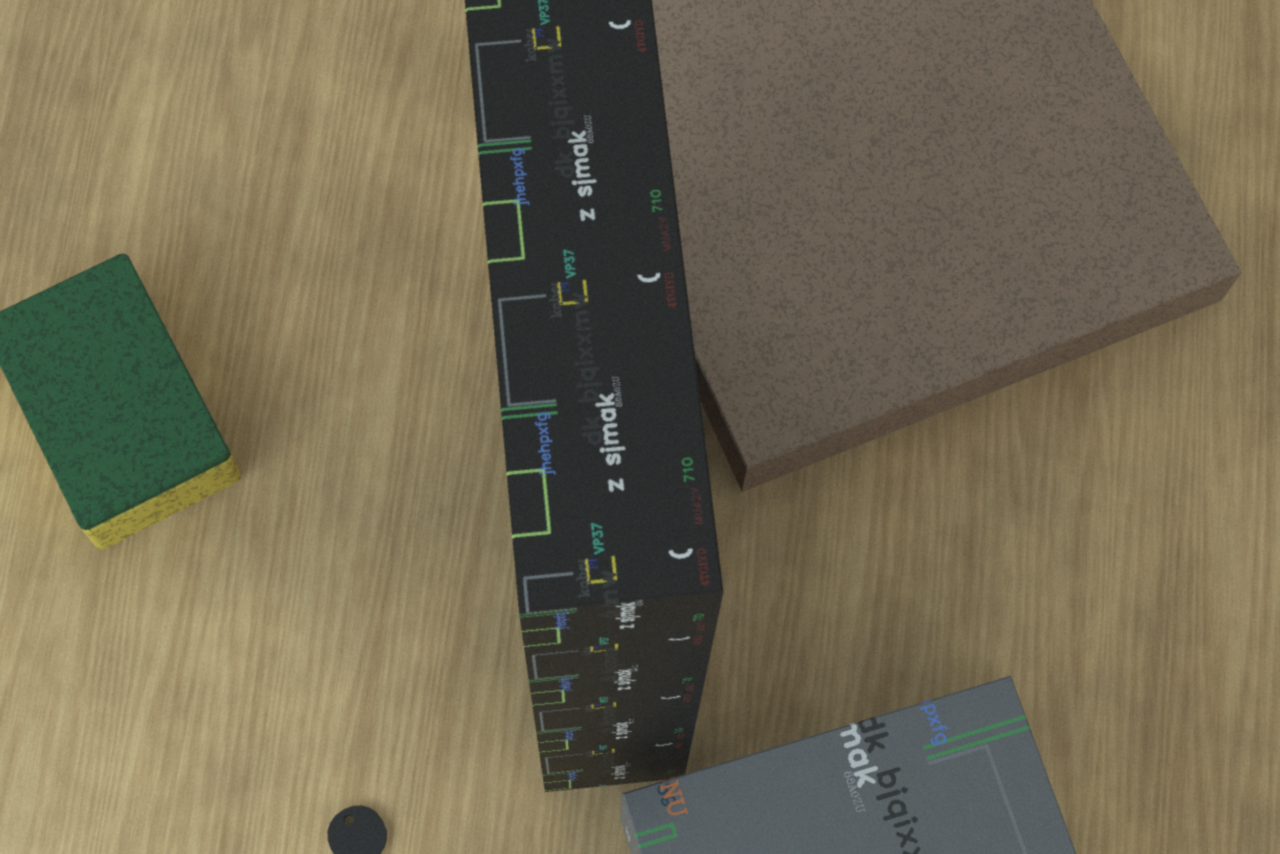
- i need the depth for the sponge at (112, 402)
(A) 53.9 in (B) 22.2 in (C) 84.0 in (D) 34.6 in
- D
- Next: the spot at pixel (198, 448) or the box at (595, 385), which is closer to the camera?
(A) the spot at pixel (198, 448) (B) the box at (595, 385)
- B
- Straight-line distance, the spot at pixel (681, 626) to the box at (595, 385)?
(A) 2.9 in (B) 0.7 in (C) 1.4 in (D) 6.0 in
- A
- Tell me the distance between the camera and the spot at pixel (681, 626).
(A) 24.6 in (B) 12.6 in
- A
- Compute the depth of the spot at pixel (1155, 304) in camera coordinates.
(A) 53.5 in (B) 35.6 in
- B
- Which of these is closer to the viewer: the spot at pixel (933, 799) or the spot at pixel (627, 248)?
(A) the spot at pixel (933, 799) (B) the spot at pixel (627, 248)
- B
